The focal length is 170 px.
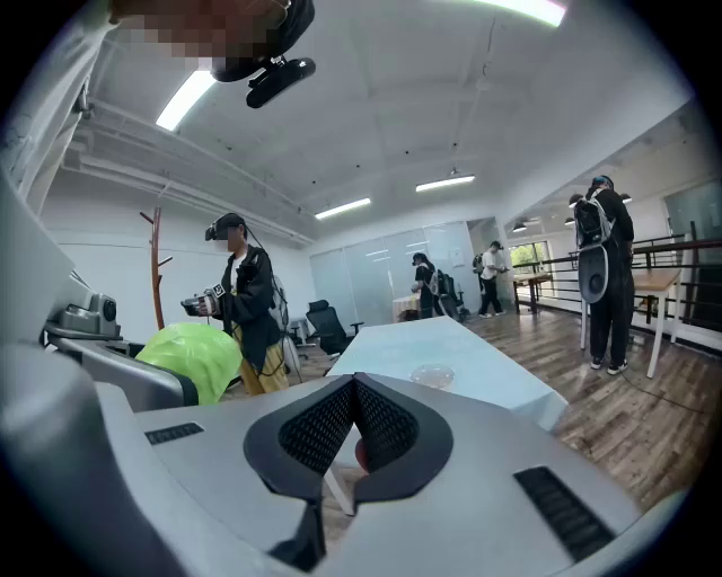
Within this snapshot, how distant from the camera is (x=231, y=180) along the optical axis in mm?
2220

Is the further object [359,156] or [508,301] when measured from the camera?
[508,301]

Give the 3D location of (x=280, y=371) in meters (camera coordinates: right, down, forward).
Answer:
(-0.516, 0.528, 0.985)

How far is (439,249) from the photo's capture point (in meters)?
3.770

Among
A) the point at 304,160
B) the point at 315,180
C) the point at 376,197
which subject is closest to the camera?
the point at 304,160

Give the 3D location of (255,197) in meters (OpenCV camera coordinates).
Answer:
(-2.039, -1.802, 2.784)

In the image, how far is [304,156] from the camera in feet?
8.282

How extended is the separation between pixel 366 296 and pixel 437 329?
3121 mm

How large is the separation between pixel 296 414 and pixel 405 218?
4.366 metres

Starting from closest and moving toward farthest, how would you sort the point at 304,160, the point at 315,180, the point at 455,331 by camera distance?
1. the point at 455,331
2. the point at 304,160
3. the point at 315,180

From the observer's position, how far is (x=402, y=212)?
12.725 ft

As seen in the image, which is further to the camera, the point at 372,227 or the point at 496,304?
the point at 372,227

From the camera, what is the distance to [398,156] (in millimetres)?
2859

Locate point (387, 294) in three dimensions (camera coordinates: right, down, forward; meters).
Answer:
(0.660, 0.115, 4.077)

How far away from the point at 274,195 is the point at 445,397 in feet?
12.764

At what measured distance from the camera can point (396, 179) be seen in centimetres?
346.8

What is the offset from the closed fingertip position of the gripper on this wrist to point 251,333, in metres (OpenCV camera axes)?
(-0.661, 0.211, 0.819)

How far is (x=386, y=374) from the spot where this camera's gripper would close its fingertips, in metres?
0.639

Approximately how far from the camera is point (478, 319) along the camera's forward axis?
309.4cm

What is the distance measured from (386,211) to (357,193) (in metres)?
0.835

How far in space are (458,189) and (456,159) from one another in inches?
31.45

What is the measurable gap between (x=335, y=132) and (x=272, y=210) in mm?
1995

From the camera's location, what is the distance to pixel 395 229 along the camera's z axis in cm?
394.6

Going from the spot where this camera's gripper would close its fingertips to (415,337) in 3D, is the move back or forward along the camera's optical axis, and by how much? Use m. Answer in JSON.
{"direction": "forward", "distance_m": 0.928}

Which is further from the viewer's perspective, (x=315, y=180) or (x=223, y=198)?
(x=315, y=180)

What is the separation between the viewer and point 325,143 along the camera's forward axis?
235.6cm

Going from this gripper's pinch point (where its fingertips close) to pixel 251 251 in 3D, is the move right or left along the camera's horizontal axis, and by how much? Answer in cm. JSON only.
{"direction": "left", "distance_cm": 68.9}
